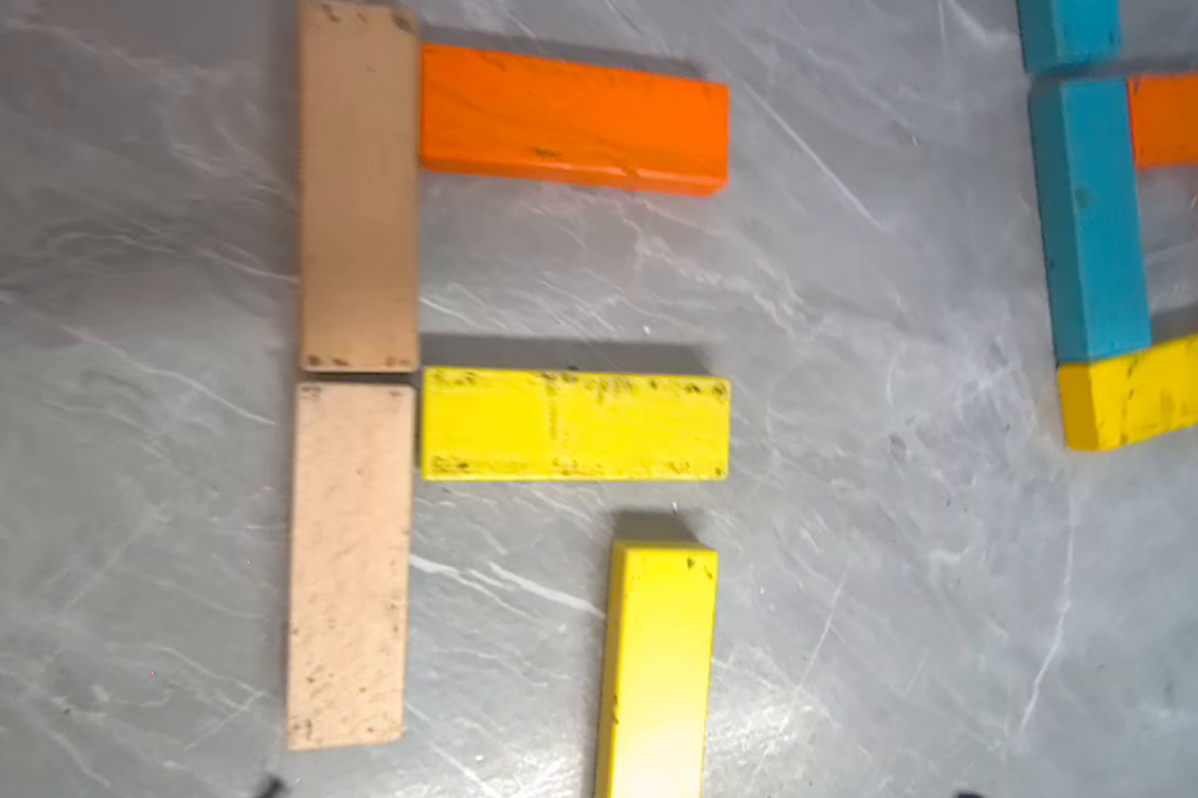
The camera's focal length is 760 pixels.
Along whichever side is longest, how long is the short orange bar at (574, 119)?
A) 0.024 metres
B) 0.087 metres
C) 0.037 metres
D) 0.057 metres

B

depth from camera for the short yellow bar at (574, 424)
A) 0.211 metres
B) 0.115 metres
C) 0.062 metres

A

